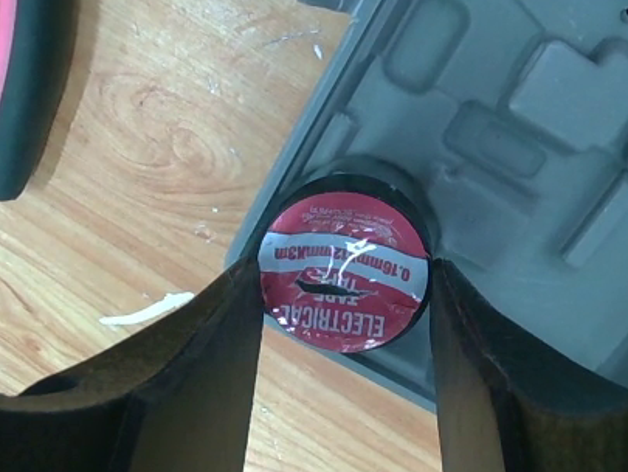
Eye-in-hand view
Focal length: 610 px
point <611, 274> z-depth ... 0.161 metres
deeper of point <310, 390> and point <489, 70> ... point <310, 390>
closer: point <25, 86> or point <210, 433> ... point <210, 433>
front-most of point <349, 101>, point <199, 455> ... point <199, 455>
